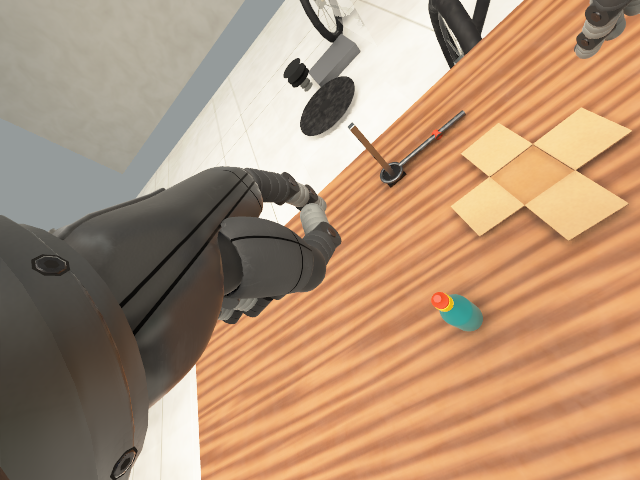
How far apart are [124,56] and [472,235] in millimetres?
7677

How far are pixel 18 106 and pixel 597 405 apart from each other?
898.4cm

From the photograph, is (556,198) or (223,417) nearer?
(556,198)

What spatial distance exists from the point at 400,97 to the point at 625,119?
1684 millimetres

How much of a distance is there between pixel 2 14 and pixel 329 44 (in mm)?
6163

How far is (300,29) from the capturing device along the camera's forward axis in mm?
3510

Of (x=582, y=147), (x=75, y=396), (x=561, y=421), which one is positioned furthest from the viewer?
(x=582, y=147)

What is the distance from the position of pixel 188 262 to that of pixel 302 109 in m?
3.036

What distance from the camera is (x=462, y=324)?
0.491 metres

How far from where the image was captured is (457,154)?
0.710 metres

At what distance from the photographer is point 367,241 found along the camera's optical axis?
0.789 m

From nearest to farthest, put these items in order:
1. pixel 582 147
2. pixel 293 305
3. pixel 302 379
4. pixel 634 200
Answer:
pixel 634 200 → pixel 582 147 → pixel 302 379 → pixel 293 305

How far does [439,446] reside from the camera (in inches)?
20.66

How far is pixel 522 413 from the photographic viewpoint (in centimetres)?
47.0

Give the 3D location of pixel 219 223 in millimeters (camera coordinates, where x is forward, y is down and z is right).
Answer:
(78, -5, -28)

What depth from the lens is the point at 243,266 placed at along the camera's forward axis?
3.03 inches

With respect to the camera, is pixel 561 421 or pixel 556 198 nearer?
pixel 561 421

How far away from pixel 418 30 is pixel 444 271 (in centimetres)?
228.5

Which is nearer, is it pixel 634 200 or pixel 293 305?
pixel 634 200

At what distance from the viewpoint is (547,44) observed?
2.176ft

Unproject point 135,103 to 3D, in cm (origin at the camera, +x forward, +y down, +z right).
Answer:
(639.3, -308.5, -417.0)

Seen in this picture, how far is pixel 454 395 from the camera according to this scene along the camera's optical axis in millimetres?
538

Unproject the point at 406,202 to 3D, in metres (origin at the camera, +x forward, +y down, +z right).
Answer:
(0.754, -0.100, 0.231)
